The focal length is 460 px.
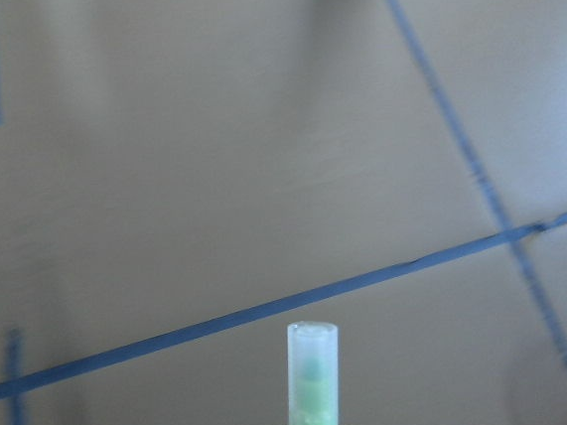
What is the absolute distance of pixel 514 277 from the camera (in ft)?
1.208

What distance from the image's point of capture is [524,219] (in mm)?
388

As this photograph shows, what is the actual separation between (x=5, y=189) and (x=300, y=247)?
22.4 centimetres

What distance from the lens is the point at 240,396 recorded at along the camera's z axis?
1.020 feet

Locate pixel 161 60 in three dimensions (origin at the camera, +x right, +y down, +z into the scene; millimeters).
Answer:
(-105, -131, 398)

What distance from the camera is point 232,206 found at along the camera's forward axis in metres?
0.359

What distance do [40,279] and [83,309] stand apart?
0.124ft

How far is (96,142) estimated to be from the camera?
0.363 m

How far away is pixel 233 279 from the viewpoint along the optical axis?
33.9 cm

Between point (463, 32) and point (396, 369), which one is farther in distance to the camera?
point (463, 32)

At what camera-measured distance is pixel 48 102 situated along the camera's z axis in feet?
1.213

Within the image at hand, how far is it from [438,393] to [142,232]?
0.243m

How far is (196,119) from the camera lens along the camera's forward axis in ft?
1.253

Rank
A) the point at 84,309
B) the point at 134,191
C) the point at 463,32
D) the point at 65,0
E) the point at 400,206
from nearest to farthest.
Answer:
1. the point at 84,309
2. the point at 134,191
3. the point at 400,206
4. the point at 65,0
5. the point at 463,32

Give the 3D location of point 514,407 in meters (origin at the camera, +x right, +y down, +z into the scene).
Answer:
(0.166, 0.140, 0.332)

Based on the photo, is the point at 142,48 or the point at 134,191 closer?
the point at 134,191

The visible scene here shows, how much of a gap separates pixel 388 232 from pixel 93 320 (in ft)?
0.746

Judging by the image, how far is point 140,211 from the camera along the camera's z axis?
348 mm

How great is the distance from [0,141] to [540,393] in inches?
17.61

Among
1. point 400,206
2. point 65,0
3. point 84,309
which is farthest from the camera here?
point 65,0

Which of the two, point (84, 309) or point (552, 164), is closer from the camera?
point (84, 309)

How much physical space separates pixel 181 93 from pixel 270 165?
98 mm

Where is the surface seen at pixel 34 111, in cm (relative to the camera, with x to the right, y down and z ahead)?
(-19.8, -8.0, 36.5)
